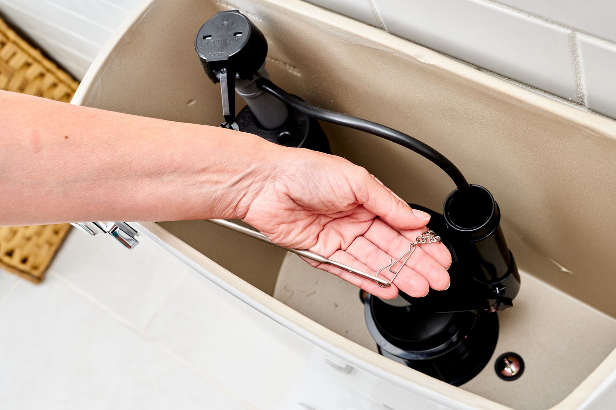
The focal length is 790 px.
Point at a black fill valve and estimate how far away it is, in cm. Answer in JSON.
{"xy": [241, 75], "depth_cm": 67.4}
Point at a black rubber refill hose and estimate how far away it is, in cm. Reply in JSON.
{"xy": [369, 129], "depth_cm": 64.2}
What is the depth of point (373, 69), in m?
0.679
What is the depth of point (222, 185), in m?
0.654
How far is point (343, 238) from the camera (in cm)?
69.3
